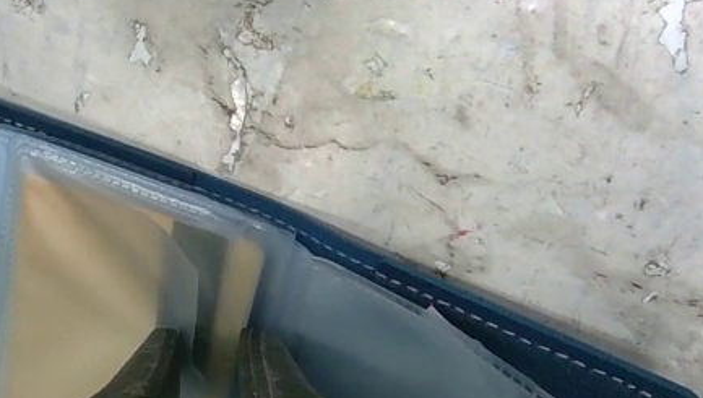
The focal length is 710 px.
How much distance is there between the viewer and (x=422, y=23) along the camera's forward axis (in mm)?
130

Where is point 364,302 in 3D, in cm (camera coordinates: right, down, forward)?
(0.2, 2.1, 14.1)

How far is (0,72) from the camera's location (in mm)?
153

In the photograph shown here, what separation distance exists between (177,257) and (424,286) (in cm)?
5.2

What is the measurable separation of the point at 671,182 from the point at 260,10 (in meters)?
0.08

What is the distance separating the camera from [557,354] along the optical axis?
0.14m

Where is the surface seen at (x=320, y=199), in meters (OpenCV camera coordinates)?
(-0.007, 0.000, 0.141)

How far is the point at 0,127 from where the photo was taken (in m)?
0.15

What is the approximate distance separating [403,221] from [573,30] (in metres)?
0.04

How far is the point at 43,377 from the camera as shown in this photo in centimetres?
16.2

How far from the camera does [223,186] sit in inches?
5.73

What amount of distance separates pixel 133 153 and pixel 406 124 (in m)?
0.06

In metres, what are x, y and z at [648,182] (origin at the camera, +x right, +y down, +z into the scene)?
(0.049, -0.002, 0.127)

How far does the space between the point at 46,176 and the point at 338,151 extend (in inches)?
2.66

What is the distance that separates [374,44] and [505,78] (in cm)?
2.4

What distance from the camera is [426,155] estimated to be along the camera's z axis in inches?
5.29

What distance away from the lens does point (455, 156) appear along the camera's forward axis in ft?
0.44

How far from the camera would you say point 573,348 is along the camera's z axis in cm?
13.4
